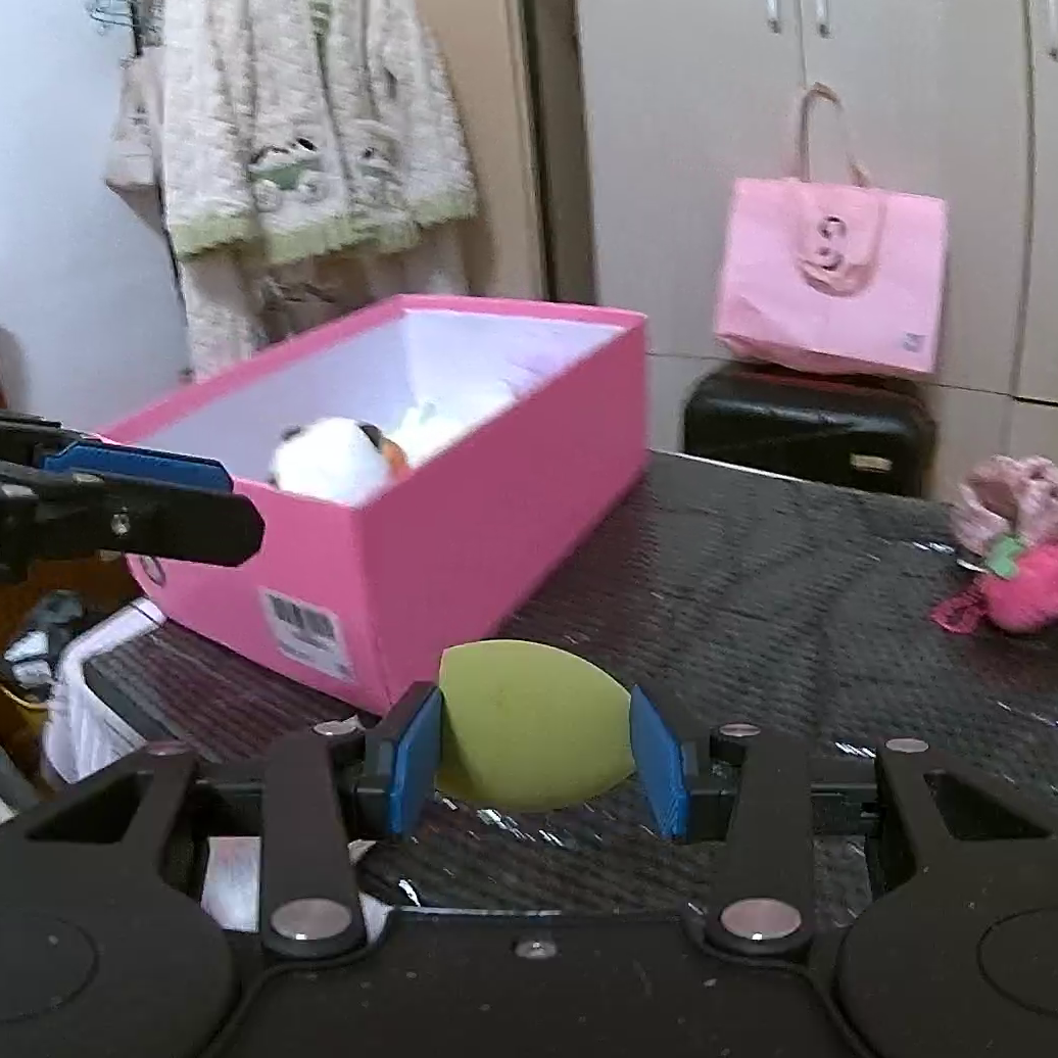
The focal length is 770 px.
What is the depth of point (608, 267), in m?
1.220
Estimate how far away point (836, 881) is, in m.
0.228
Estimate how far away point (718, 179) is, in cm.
107.3
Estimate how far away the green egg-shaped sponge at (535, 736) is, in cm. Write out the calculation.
Actual size ≈ 3.4 cm
Edge pixels: (534, 811), (538, 645)
Size in pixels = sqrt((538 - 534)^2 + (811 - 645)^2) = 166 px
Depth = focal length * actual size / size in pixels = 770 * 3.4 / 166 = 15.8 cm
